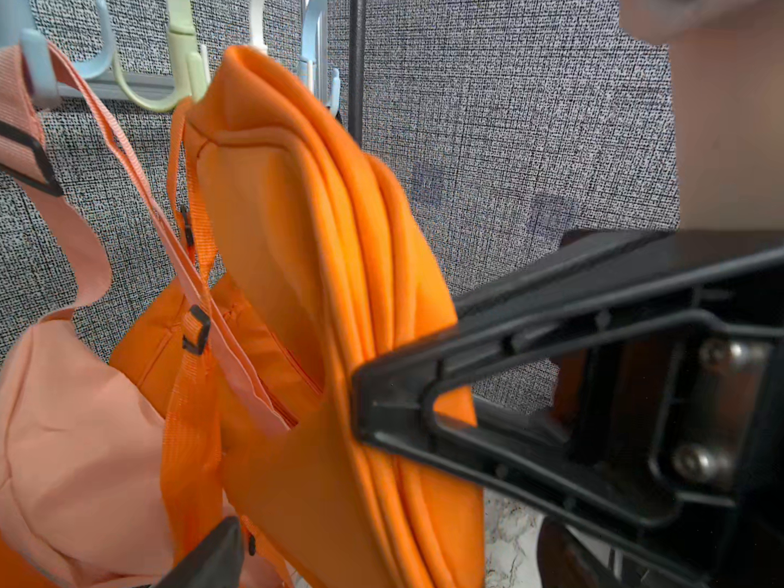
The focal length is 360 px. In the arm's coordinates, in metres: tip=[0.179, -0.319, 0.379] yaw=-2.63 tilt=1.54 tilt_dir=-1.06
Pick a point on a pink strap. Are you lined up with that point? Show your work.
Pink strap: pixel (2, 93)
Spot straight below the gripper: (383, 532)
Error right in the image ≈ -0.149 m
Error up in the image ≈ 0.100 m
Image right, in the arm's axes = (cos(yaw), sin(yaw)) = (cos(-2.63), sin(-2.63)) = (-0.872, -0.490)
Image up, in the arm's axes = (-sin(yaw), cos(yaw)) = (0.490, -0.872)
Move = error right × image right + error up × image up = -0.149 × (-0.872, -0.490) + 0.100 × (0.490, -0.872) = (0.179, -0.014) m
Target = tip + move = (0.179, -0.319) + (0.179, -0.014) = (0.358, -0.333) m
Distance to move = √(0.179² + (-0.014)²) = 0.180 m
Lined up (within 0.02 m)? 0.180 ≥ 0.02, so no
